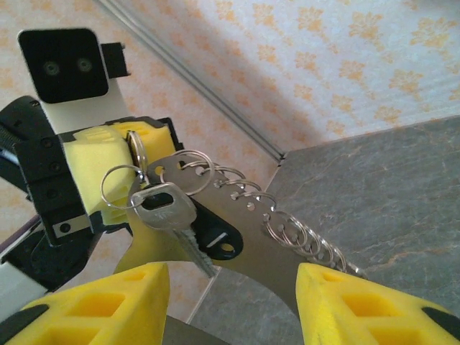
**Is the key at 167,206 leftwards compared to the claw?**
Yes.

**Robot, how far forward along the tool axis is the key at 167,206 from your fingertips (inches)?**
Approximately 1.1 inches.

